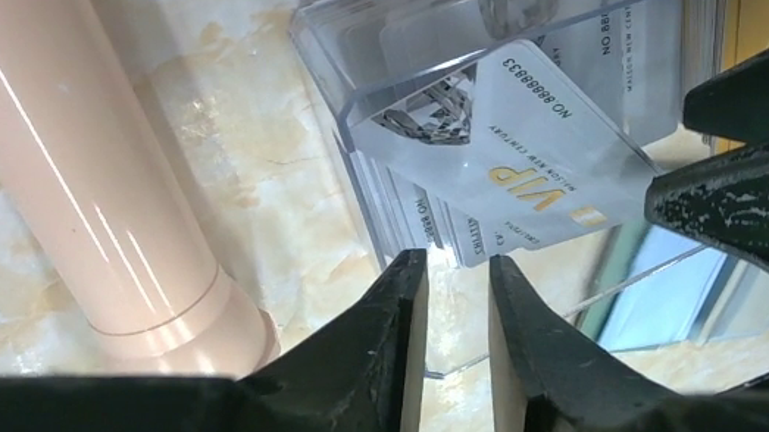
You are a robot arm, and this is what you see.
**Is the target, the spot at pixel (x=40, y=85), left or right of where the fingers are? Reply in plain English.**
With respect to the fingers, the spot at pixel (x=40, y=85) is located on the left.

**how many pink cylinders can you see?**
there is one pink cylinder.

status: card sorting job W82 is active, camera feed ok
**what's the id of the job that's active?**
the active job is W82.

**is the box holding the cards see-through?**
yes, it's clear

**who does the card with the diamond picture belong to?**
i can't tell who owns it from the photo.

